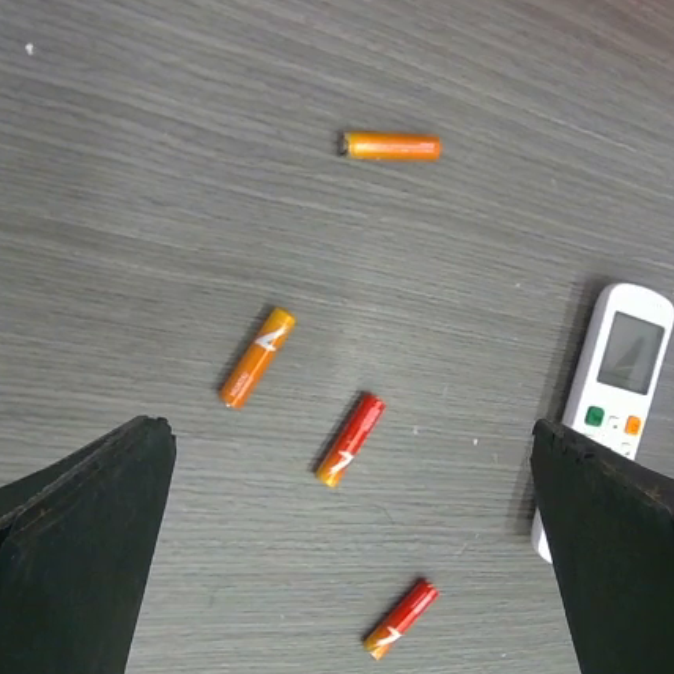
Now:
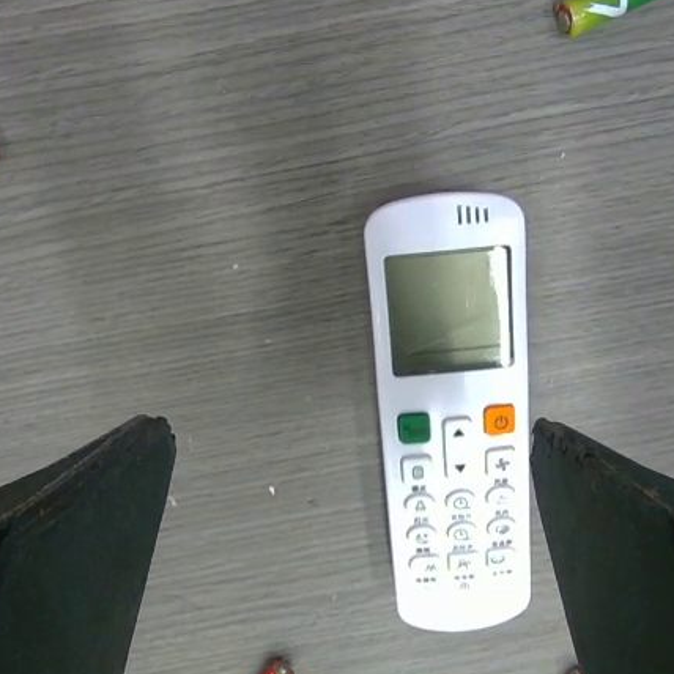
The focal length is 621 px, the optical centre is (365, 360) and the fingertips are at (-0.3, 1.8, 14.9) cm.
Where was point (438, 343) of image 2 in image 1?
[620, 370]
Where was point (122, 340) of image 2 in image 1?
[438, 304]
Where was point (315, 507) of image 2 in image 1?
[493, 462]
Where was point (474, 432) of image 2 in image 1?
[621, 429]
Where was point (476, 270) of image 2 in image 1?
[648, 335]
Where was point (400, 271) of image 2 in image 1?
[618, 321]
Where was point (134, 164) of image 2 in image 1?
[494, 201]
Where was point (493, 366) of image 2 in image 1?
[640, 393]
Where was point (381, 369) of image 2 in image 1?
[589, 375]
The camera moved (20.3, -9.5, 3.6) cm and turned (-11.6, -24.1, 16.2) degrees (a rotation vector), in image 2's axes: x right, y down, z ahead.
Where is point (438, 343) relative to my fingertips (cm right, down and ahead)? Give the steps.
Match in image 1: (620, 370)
Lens distortion: small
Without the rotation = (620, 370) rotated by (11.6, 24.1, -16.2) degrees = (1000, 76)
Parallax in x = 1000 - 438 = 562 px
Pixels from centre = 1000 - 365 = 635 px
Depth = (focal length · move right - pixels from centre · move ahead) / parallax = (621 · 20.3 - 635 · 3.6) / 562 = (12606.3 - 2286) / 562 = 10320.3 / 562 = 18.4 cm
Right of the camera = (x - centre x) · depth / focal length = (438 - 365) · 18.4 / 621 = 2.2 cm
Down from the camera = (y - centre y) · depth / focal length = (343 - 360) · 18.4 / 621 = -0.5 cm
From the fingertips = (right, down, depth) - fingertips = (2.2, -0.5, 18.4) - (-0.3, 1.8, 14.9) = (2.5, -2.3, 3.5) cm
Between the fingers? no
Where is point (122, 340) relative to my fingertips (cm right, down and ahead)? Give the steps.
Match in image 1: (438, 304)
Lens distortion: small
Without the rotation = (438, 304) rotated by (11.6, 24.1, -16.2) degrees = (699, 89)
Parallax in x = 699 - 122 = 577 px
Pixels from centre = 699 - 365 = 334 px
Depth = (focal length · move right - pixels from centre · move ahead) / parallax = (621 · 20.3 - 334 · 3.6) / 577 = (12606.3 - 1202.4) / 577 = 11403.9 / 577 = 19.8 cm
Right of the camera = (x - centre x) · depth / focal length = (122 - 365) · 19.8 / 621 = -7.7 cm
Down from the camera = (y - centre y) · depth / focal length = (340 - 360) · 19.8 / 621 = -0.6 cm
From the fingertips = (right, down, depth) - fingertips = (-7.7, -0.6, 19.8) - (-0.3, 1.8, 14.9) = (-7.4, -2.4, 4.9) cm
Between the fingers? no
